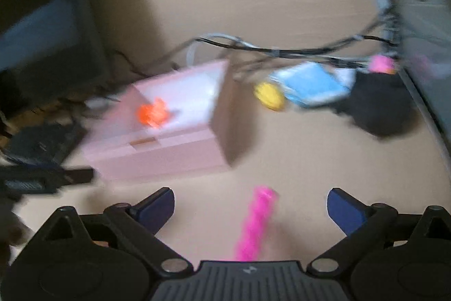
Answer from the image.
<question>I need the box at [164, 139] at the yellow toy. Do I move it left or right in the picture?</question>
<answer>right</answer>
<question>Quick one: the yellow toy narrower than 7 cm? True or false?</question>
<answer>true</answer>
